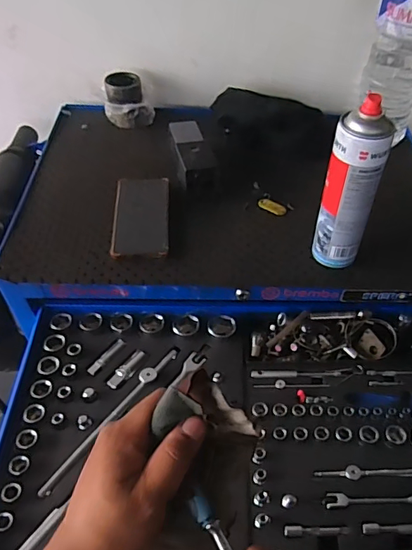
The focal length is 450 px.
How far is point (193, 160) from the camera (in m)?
0.71
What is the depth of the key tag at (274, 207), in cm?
71.7
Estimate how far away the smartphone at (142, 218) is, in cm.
67.0
